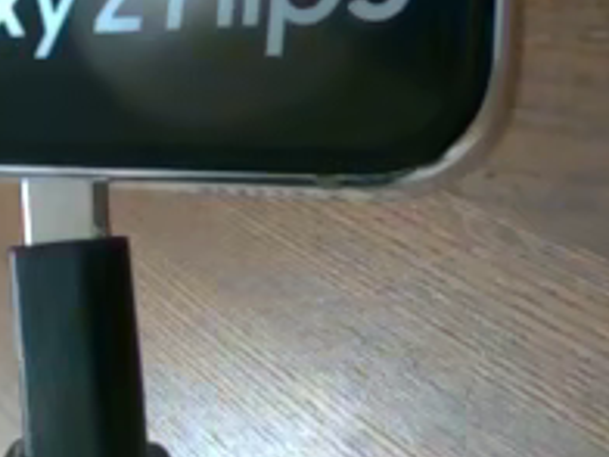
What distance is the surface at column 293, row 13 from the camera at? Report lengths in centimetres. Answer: 8 centimetres.
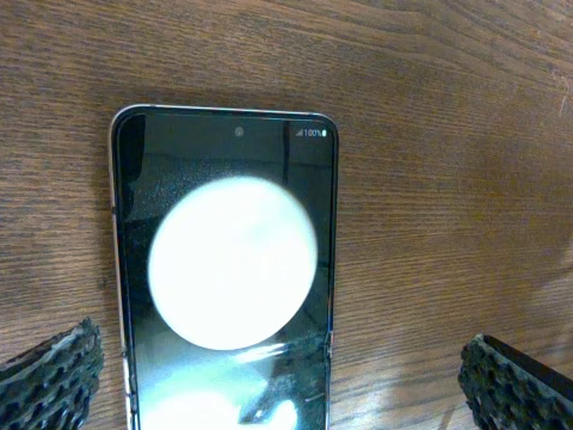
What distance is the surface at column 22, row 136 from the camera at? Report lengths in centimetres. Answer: 10 centimetres.
